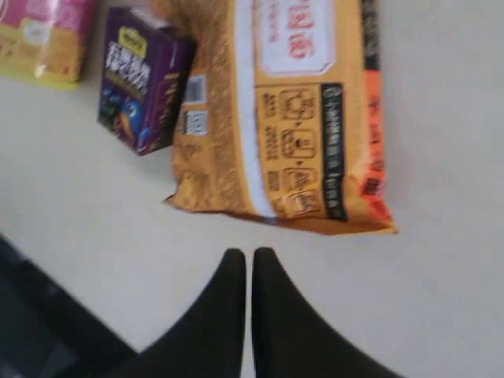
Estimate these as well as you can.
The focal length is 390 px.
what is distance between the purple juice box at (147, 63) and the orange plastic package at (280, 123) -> I'd say 3.7 inches.
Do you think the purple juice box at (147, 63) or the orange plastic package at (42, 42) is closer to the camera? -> The purple juice box is closest.
